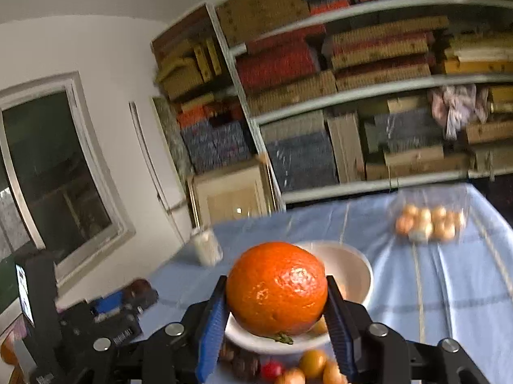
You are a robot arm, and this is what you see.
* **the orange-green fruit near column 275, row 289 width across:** 4.3 centimetres
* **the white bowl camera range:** 42.5 centimetres
